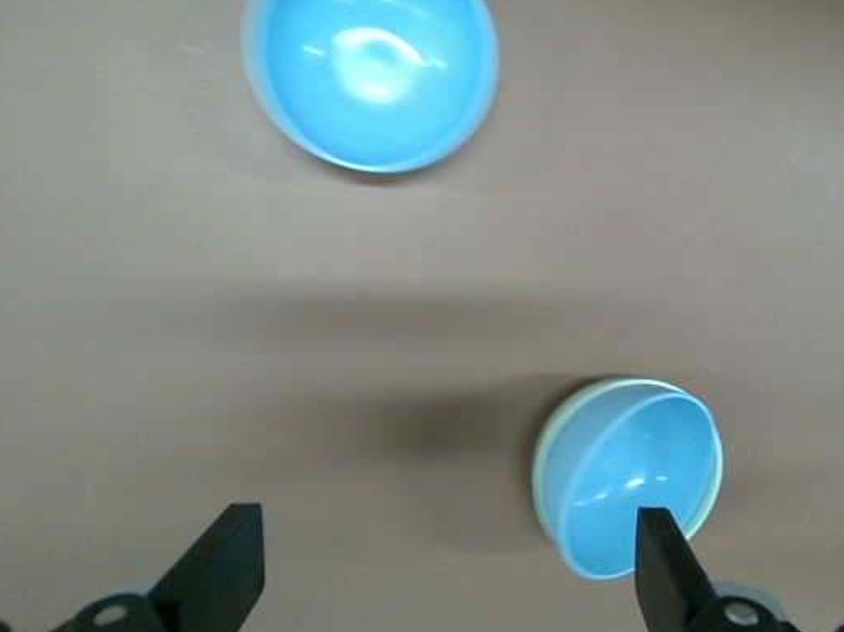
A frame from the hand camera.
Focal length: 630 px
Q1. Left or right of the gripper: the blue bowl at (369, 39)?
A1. Left.

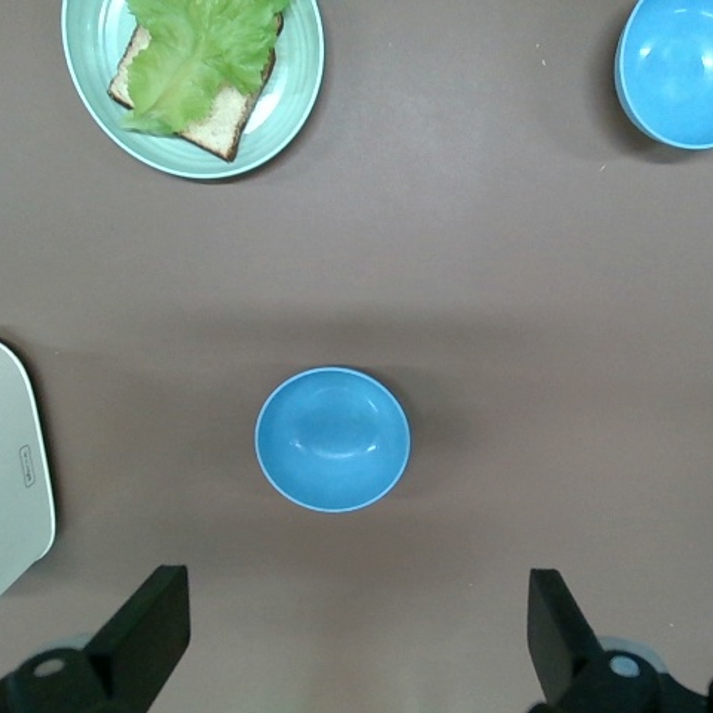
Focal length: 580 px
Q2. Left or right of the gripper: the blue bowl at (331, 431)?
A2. Left.

